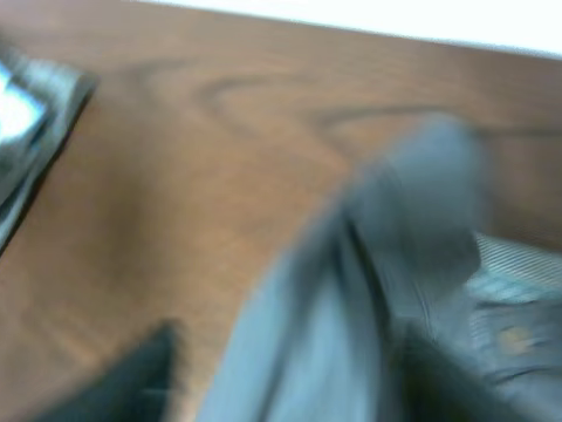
- At what distance from the camera does the surface at (262, 238) appear?
- 28.8 cm, roughly.
- Depth estimate for the surface at (110, 224), please.
- Close to 32.2 cm.
- Estimate the distance from the camera to the surface at (168, 87).
- Its depth is about 36.1 cm.
- Find the distance between the surface at (413, 27) and the camera.
- Depth: 31.1 cm.
- Depth to the surface at (220, 107), please.
- Looks like 34.0 cm.
- What is the depth value of the surface at (454, 89)?
- I'd estimate 29.5 cm.
- How far does the surface at (413, 27) sit from the surface at (110, 224)?
- Around 30.2 cm, point to point.
- Please report the distance between the lens and the surface at (488, 55).
- About 29.8 cm from the camera.
